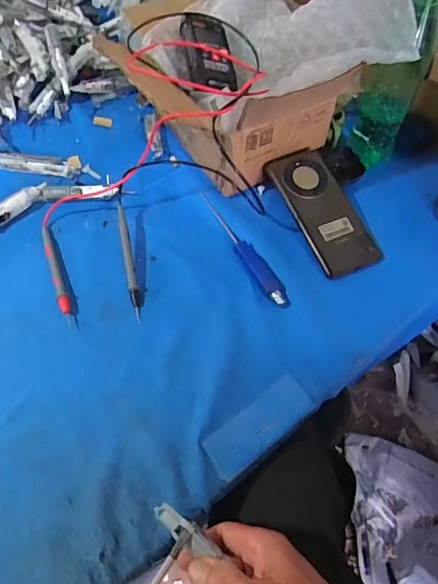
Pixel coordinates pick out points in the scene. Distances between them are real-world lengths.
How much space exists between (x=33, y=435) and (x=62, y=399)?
41mm

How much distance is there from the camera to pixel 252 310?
1.633ft

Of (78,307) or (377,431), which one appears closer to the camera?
(78,307)

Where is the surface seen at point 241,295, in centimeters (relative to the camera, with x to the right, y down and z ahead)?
(2.5, 0.4, 50.8)

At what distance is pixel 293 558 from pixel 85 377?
24.7cm

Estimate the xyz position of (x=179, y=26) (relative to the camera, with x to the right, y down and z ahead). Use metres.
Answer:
(-0.052, -0.345, 0.597)

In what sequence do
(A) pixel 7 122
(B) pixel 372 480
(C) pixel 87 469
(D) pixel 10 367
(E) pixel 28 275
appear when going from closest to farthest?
(C) pixel 87 469
(D) pixel 10 367
(E) pixel 28 275
(A) pixel 7 122
(B) pixel 372 480

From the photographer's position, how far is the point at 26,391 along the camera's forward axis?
446 millimetres

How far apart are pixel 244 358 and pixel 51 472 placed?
207 millimetres

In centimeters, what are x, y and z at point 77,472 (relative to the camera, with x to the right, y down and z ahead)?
(-12.5, 16.0, 40.8)

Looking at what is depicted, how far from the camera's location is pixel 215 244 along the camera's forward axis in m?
0.542

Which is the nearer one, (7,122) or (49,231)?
(49,231)

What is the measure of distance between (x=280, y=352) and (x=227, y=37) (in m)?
0.428

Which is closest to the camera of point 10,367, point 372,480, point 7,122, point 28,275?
point 10,367

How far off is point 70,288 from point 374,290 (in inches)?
13.34

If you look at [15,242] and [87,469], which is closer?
[87,469]

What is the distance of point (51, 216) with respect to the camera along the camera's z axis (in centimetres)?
55.7

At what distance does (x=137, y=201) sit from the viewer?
22.70 inches

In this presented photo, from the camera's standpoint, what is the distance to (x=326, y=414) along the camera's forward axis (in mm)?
817

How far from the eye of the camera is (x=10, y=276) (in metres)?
0.515

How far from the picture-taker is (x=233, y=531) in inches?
14.75

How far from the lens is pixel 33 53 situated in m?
0.631

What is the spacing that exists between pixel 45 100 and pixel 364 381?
2.808ft
